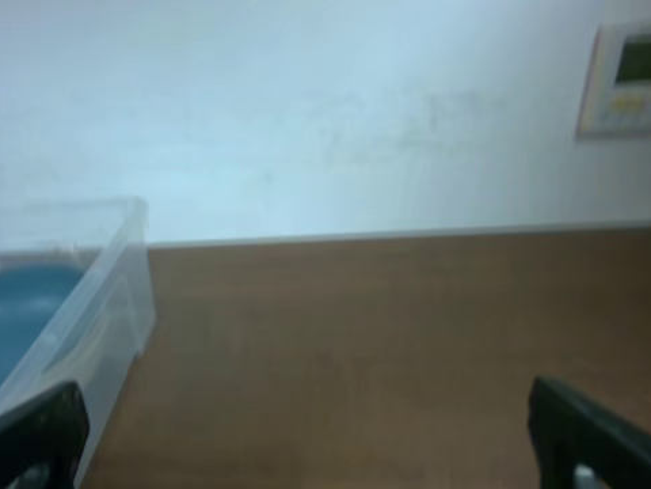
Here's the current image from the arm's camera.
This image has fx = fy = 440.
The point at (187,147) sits 0.600 m from the camera.
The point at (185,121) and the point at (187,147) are 0.035 m apart.
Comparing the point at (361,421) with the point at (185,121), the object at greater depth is the point at (185,121).
